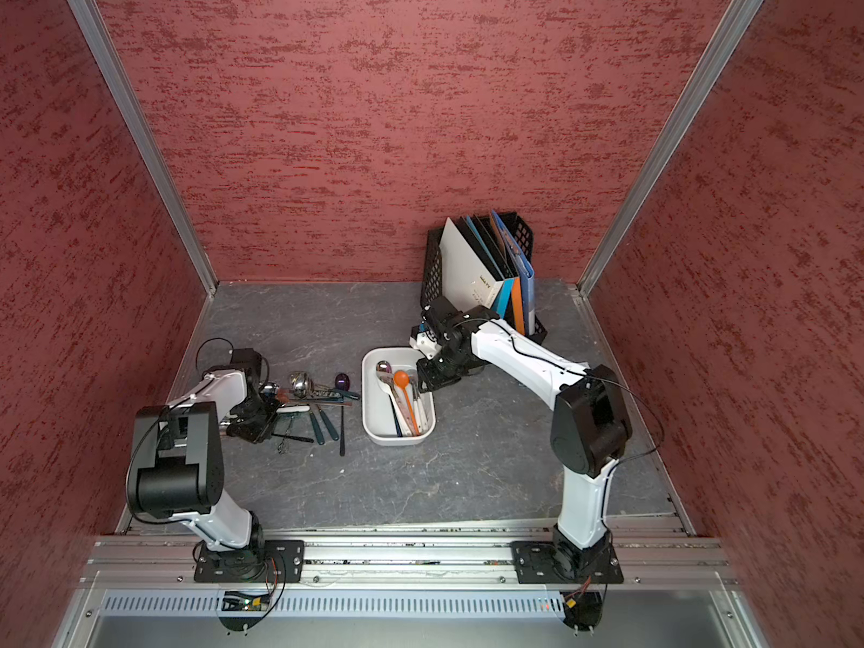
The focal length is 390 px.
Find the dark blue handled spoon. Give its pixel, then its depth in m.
(383, 368), 1.014 m
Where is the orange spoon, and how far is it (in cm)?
(400, 378), 99.5 cm
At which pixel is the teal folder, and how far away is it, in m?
(503, 285), 0.826 m
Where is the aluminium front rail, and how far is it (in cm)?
(665, 561), 77.3 cm
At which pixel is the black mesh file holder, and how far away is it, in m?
(522, 226), 1.015 m
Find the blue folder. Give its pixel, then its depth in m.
(527, 274), 0.845 m
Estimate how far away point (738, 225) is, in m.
0.739
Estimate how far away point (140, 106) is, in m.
0.851
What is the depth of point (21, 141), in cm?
60.4
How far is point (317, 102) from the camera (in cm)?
83.9
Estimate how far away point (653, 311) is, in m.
0.968
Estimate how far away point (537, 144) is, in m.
0.916
